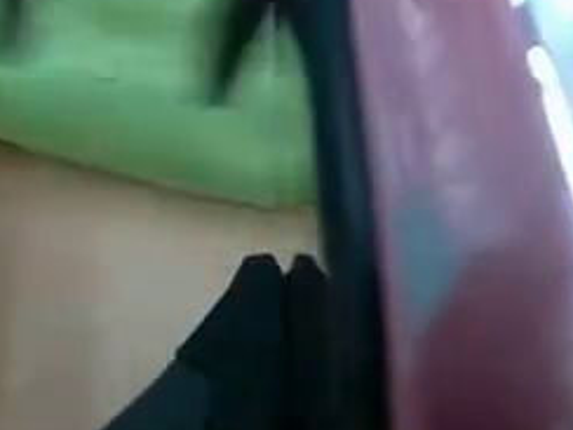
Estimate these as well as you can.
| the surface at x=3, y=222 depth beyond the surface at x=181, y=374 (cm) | 13.1 |
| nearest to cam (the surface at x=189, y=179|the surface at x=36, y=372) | surface at x=36, y=372 |
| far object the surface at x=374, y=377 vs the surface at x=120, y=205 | surface at x=120, y=205 |
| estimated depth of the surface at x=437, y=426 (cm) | 4.9 |
